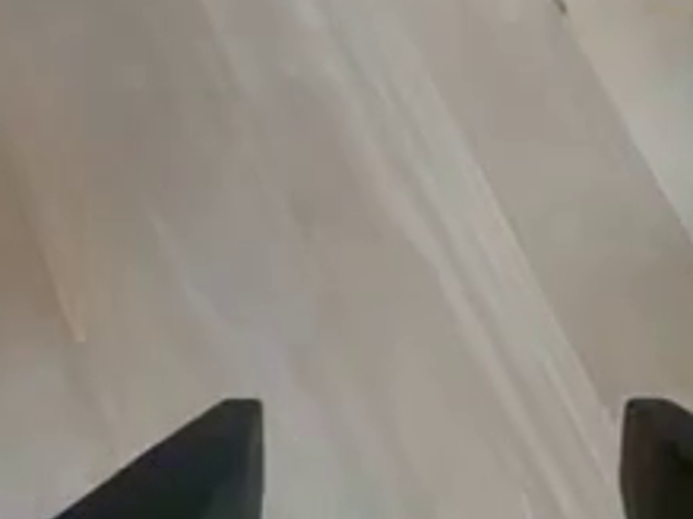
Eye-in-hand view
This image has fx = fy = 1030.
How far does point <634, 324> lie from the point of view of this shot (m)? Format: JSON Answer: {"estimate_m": 0.22}
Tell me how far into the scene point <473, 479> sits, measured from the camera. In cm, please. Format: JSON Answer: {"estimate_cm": 18}
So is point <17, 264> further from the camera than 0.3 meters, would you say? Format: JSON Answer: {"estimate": false}
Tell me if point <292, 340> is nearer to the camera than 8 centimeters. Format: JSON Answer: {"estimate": false}
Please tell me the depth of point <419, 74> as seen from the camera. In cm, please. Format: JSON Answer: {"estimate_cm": 22}
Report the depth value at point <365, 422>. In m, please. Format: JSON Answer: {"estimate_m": 0.18}
